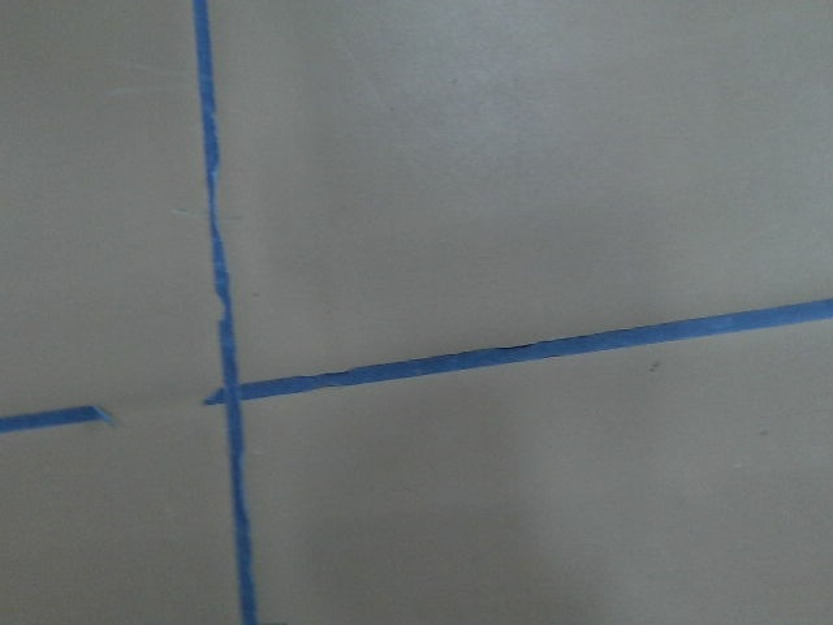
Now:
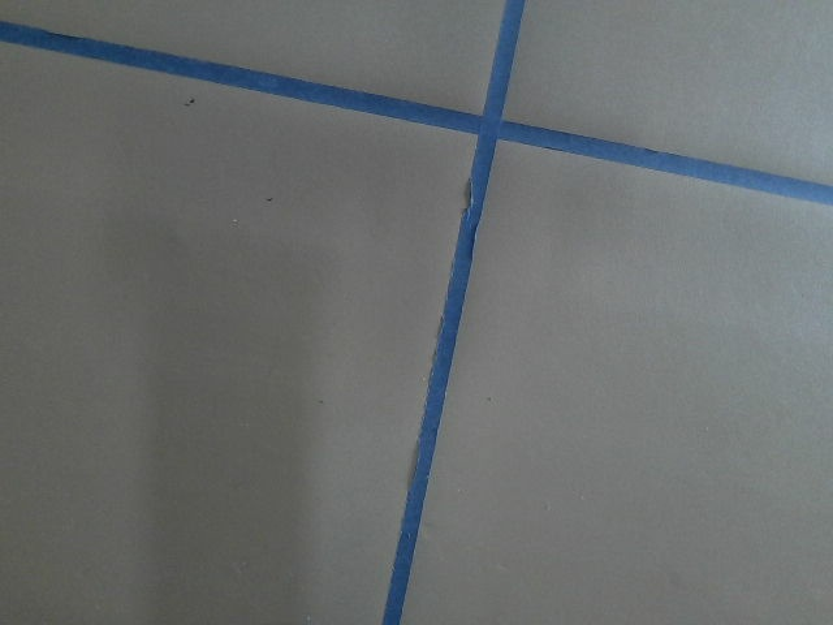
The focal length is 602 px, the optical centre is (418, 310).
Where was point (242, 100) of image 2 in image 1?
[637, 352]
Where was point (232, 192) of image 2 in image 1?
[653, 439]
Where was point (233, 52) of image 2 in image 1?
[616, 312]
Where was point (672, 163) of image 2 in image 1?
out of view
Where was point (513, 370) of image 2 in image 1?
out of view
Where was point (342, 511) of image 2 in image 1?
out of view
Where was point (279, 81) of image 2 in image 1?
[667, 324]
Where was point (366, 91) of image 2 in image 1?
[751, 309]
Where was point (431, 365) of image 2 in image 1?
out of view
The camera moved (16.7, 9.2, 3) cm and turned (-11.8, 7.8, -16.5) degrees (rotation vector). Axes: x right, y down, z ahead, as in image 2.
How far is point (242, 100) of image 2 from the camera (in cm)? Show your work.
Same point in image 1: (637, 352)
Lens distortion: small
Corrected for the turn = (637, 352) rotated by (11.8, -7.8, 16.5) degrees = (546, 277)
Disparity in x = 546 - 242 = 304 px
Pixels from centre = 546 - 418 = 128 px
Depth = (focal length * move right - pixels from centre * move ahead) / disparity = (602 * 16.7 - 128 * 3) / 304 = (10053.4 - 384) / 304 = 9669.4 / 304 = 31.8 cm
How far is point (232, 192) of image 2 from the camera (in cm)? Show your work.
Same point in image 1: (653, 439)
Lens distortion: small
Corrected for the turn = (653, 439) rotated by (11.8, -7.8, 16.5) degrees = (533, 358)
Disparity in x = 533 - 232 = 301 px
Pixels from centre = 533 - 418 = 115 px
Depth = (focal length * move right - pixels from centre * move ahead) / disparity = (602 * 16.7 - 115 * 3) / 301 = (10053.4 - 345) / 301 = 9708.4 / 301 = 32.3 cm
